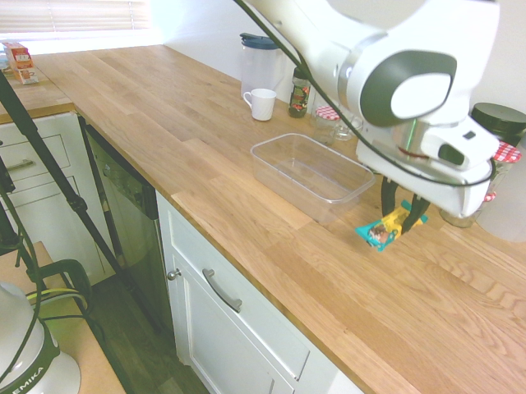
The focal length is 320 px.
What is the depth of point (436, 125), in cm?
38.7
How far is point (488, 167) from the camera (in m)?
0.395
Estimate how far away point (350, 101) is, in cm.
35.5
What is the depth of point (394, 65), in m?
0.306
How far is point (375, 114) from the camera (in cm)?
33.7
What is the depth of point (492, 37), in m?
0.330
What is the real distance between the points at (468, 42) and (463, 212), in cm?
21.2
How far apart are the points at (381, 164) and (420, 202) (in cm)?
8.1
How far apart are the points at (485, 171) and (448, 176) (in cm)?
4.1
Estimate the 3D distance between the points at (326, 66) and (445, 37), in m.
0.123
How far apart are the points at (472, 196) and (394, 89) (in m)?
0.191
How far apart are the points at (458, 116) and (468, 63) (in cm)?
6.5
